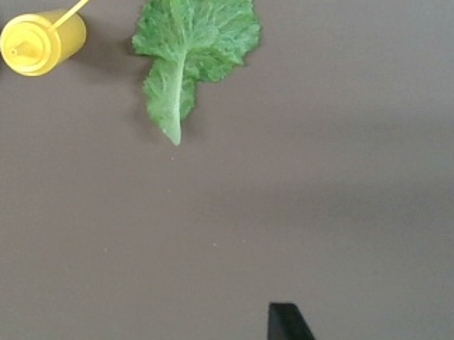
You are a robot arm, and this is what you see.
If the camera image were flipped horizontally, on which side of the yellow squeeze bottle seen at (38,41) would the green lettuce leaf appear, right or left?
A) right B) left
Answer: B) left
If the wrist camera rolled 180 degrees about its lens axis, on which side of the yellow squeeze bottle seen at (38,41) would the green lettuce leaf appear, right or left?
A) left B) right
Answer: A) left
